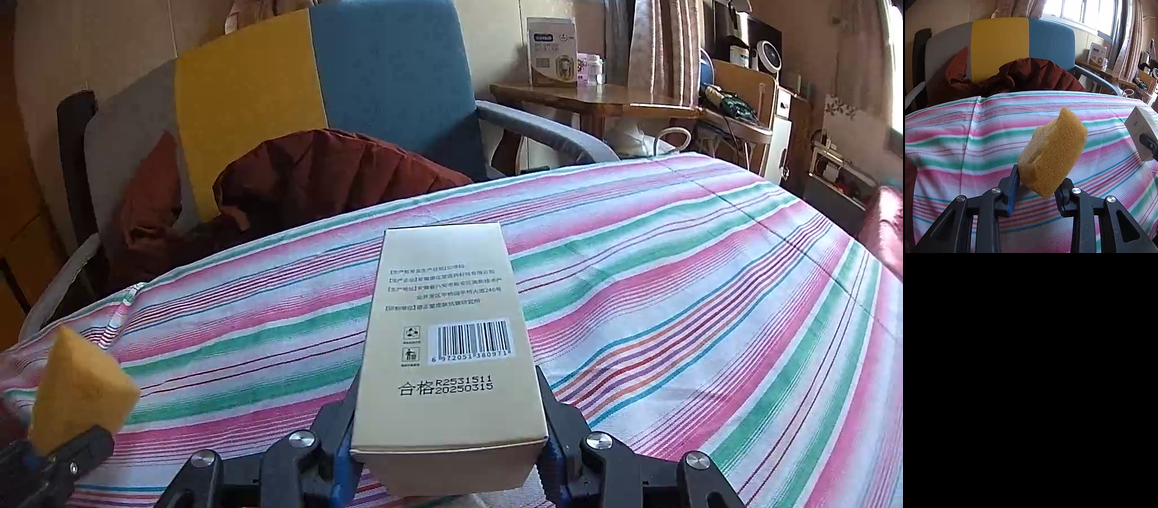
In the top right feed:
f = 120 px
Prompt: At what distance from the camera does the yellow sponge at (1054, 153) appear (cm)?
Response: About 7.3 cm.

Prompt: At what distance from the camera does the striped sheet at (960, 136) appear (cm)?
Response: About 16.8 cm.

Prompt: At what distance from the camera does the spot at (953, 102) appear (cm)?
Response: About 25.3 cm.

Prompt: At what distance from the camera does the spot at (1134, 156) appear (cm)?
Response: About 16.5 cm.

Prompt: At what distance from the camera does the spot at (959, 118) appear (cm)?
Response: About 20.3 cm.

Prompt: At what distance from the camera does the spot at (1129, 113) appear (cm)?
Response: About 30.0 cm.

